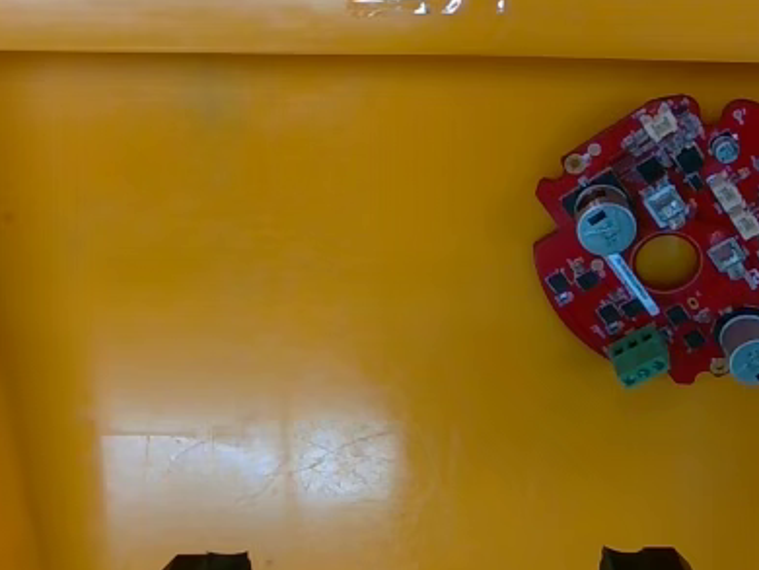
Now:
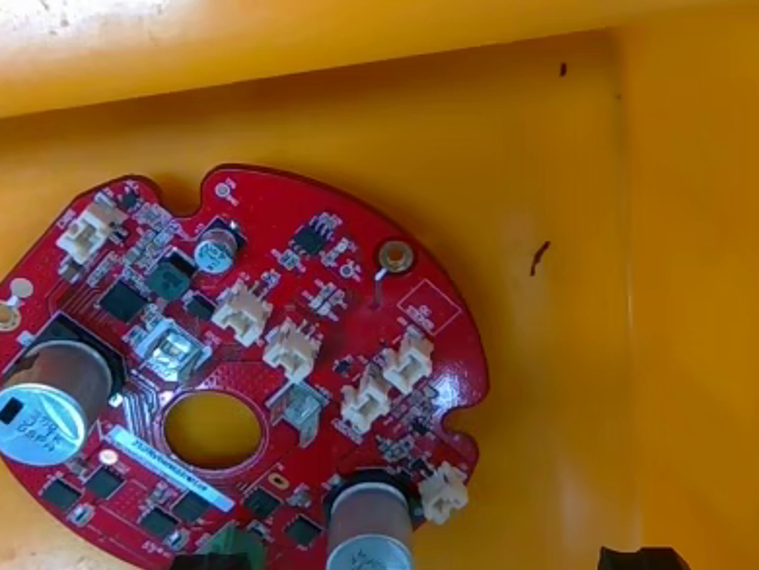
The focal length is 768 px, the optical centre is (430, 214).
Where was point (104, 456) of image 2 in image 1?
[594, 263]
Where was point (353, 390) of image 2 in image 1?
out of view
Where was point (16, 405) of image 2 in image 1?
[602, 215]
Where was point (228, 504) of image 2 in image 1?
[655, 311]
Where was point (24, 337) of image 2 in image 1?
[582, 179]
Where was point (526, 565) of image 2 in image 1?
out of view
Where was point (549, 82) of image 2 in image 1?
out of view
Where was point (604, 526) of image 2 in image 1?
out of view
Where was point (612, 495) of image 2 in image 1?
out of view
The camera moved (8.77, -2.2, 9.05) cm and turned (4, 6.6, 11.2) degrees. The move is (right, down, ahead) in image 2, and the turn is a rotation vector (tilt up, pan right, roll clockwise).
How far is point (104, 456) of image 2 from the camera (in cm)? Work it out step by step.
In image 1: (594, 263)
Lens distortion: small
Corrected for the turn = (594, 263) rotated by (-4, -6.6, -11.2) degrees = (516, 292)
Parallax in x = 516 − 104 = 412 px
Pixels from centre = 516 − 430 = 86 px
Depth = (focal length × move right − pixels from centre × move ahead) / parallax = (768 × 8.77 − 86 × 9.05) / 412 = (6735.36 − 778.3) / 412 = 5957.06 / 412 = 14.5 cm
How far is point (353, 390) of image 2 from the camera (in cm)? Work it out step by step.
In image 1: out of view, so can't triangulate
Estimated depth ≈ 13.9 cm
